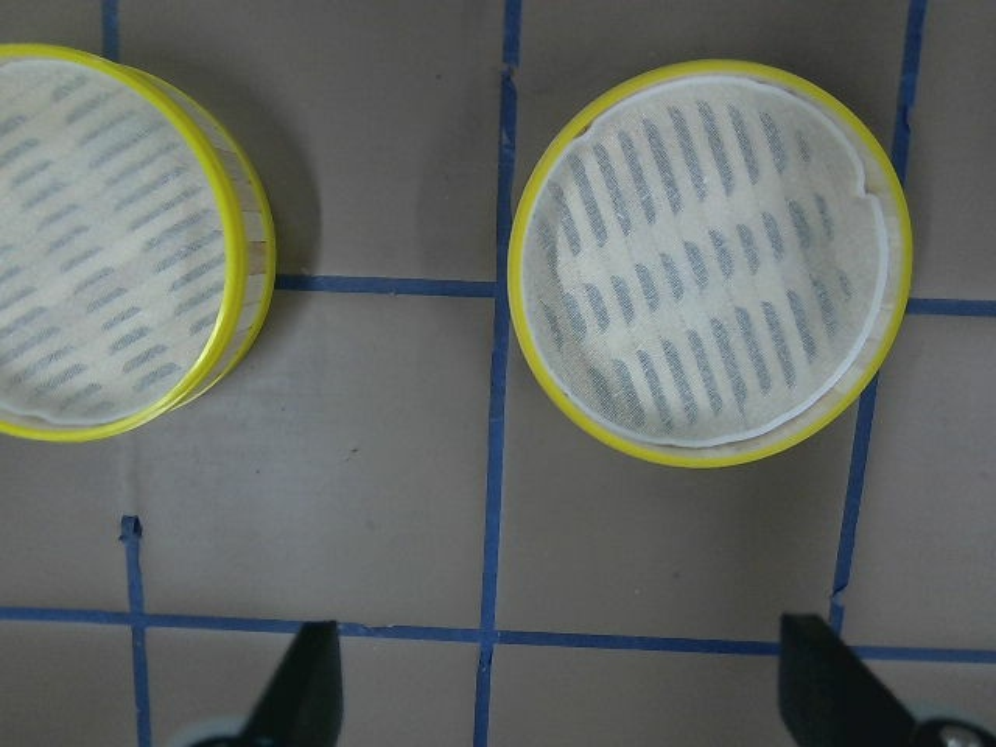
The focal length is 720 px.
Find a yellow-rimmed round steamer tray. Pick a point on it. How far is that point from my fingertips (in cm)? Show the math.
Where the fingertips would meet: pixel (554, 634), depth ≈ 16.0 cm
Yellow-rimmed round steamer tray: pixel (140, 260), depth ≈ 43.4 cm
Forward = object depth - fingertip depth = 43.4 - 16.0 = 27.4 cm
Right of the fingertips ≈ -22.8 cm
Down from the fingertips ≈ -12.5 cm
Total distance = sqrt(forward^2 + right^2 + down^2) = sqrt(27.4^2 + (-22.8)^2 + (-12.5)^2) = 37.8 cm
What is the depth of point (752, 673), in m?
0.503
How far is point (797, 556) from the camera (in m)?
0.487
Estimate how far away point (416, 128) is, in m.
0.443
